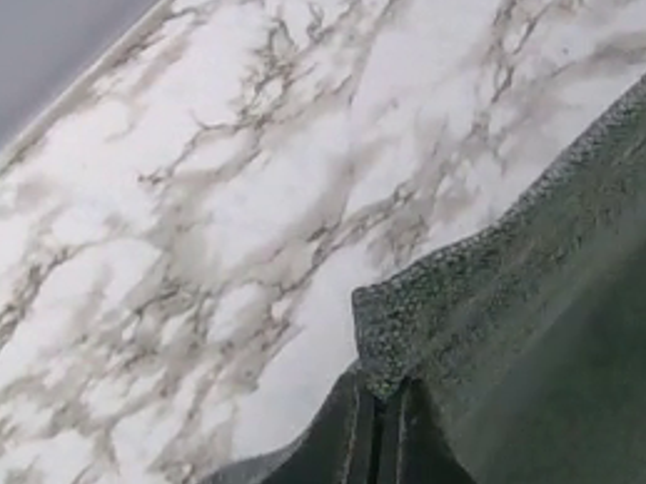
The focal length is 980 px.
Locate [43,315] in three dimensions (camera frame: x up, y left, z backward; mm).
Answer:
(-45, 167, -608)

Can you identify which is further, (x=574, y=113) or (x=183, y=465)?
(x=574, y=113)

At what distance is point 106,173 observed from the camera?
2.129 ft

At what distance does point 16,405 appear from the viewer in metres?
0.584

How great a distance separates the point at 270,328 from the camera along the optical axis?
1.910 ft

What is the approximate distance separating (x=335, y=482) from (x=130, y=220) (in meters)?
0.545

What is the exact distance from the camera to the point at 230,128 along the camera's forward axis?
650 mm

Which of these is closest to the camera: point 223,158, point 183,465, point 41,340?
point 183,465

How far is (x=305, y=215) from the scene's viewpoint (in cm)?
61.3

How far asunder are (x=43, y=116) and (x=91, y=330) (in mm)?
165

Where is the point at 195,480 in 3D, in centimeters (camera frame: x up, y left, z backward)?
(-13.2, 7.0, -54.8)

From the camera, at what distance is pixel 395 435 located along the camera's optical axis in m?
0.115

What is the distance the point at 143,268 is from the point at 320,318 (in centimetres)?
11.6

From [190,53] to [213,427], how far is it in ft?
0.871

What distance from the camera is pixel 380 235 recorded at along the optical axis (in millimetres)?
598

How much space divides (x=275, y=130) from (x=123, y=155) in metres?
0.100

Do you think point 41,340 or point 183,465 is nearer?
point 183,465

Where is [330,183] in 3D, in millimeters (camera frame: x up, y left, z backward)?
(36, -6, -620)

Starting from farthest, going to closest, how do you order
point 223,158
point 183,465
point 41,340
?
point 223,158 > point 41,340 > point 183,465

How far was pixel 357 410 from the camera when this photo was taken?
12.5 centimetres

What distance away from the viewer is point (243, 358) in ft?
1.888

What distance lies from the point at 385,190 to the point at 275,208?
0.069m
